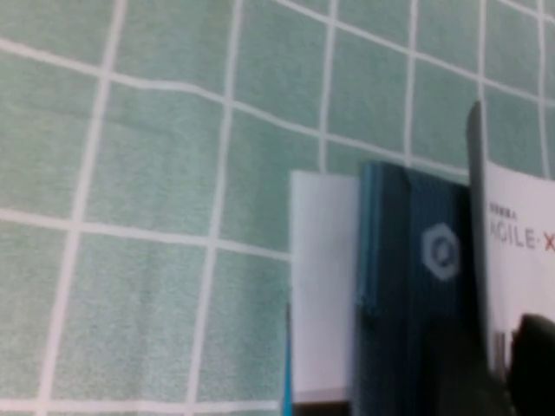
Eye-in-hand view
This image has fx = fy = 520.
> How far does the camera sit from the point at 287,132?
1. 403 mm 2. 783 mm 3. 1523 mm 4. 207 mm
4
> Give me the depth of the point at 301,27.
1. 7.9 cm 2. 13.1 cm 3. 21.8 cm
3
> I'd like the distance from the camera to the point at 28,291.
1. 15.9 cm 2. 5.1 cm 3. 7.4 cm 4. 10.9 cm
1
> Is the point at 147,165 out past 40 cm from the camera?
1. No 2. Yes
1
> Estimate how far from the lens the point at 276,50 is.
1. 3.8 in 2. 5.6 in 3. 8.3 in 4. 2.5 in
3
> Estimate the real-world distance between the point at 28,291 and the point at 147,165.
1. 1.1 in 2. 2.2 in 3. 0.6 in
2
